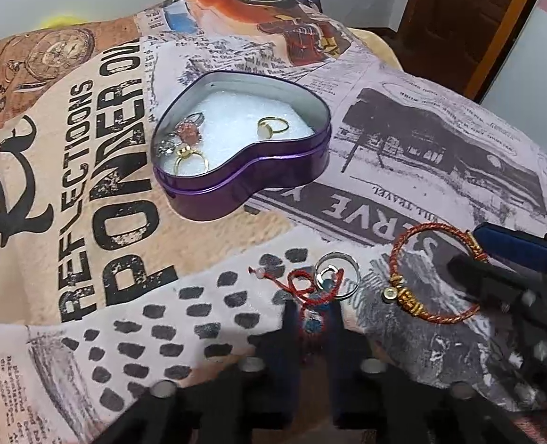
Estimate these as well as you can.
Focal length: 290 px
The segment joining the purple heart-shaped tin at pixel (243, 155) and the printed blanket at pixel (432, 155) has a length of thirteen centimetres.
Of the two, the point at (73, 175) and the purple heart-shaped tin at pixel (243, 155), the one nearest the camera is the purple heart-shaped tin at pixel (243, 155).
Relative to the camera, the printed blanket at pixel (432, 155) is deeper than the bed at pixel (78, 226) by three centimetres.
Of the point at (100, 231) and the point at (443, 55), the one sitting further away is the point at (443, 55).
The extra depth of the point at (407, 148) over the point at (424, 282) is five centimetres.
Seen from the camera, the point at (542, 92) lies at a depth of sixty-one centimetres.
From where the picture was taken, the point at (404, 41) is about one hundred sixty-six centimetres away.
